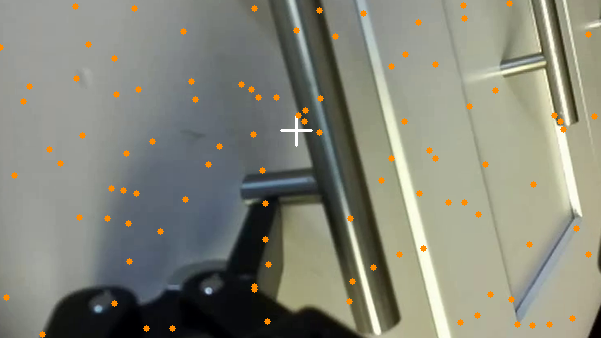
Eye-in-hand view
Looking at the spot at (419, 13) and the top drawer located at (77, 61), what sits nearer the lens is the top drawer located at (77, 61).
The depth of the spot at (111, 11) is 142 mm.
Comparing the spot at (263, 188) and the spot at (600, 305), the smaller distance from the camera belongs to the spot at (263, 188).
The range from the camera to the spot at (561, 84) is 357 mm.
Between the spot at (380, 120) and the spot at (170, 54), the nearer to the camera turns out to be the spot at (170, 54).
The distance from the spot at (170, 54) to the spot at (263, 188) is 42 mm.
